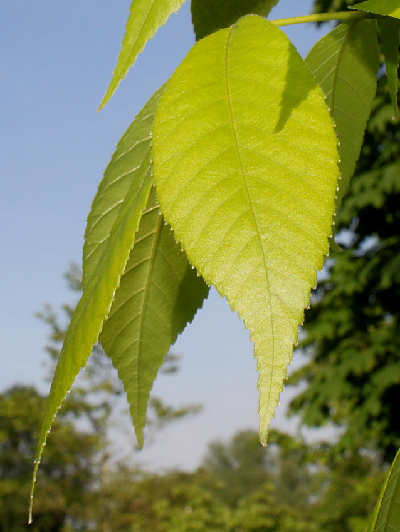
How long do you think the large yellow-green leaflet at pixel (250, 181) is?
11.1 cm

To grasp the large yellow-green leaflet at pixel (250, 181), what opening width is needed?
4.8 cm

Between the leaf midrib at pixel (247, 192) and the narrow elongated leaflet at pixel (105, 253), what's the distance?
5.6 cm

